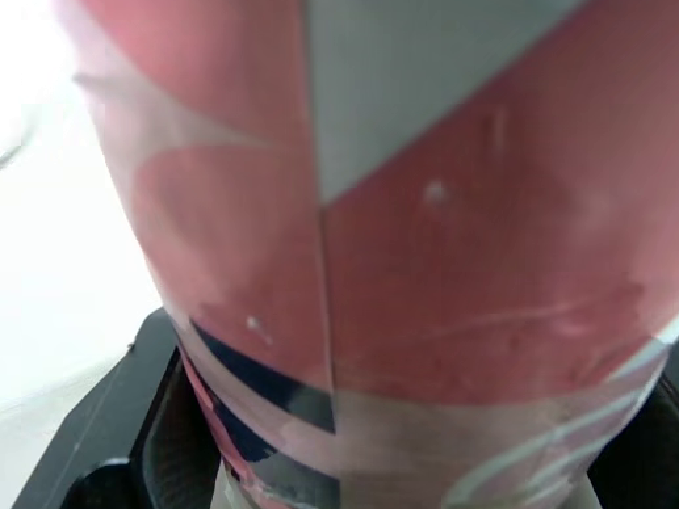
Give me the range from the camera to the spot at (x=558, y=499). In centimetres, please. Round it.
7 cm, roughly.
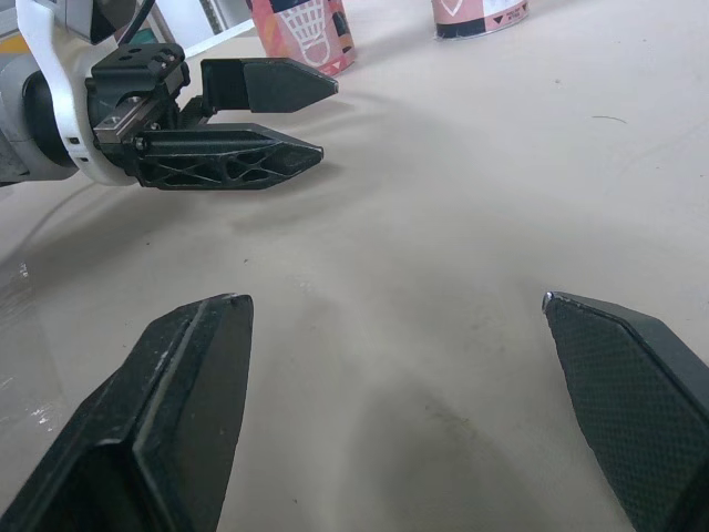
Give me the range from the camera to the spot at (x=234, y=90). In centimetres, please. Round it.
24 cm, roughly.
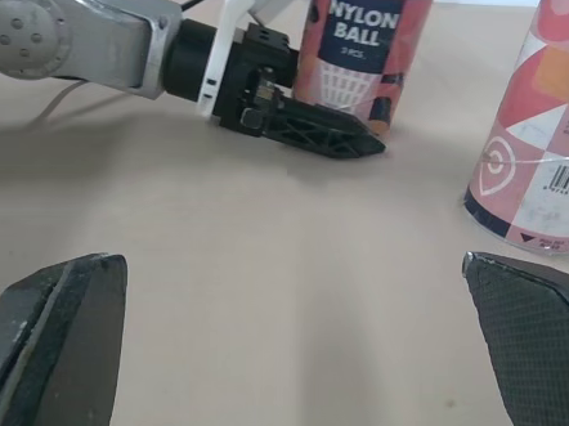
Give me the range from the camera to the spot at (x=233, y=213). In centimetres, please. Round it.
26 cm, roughly.
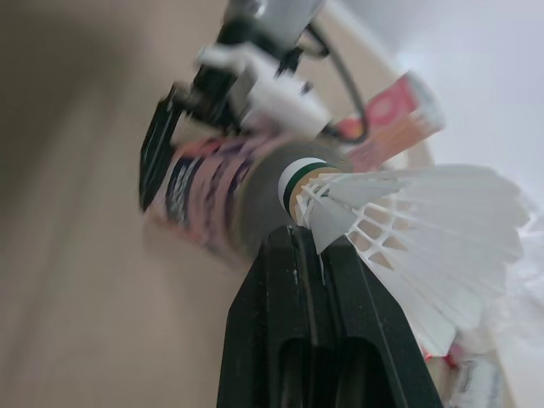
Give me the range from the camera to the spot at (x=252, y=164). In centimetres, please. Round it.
14 cm, roughly.
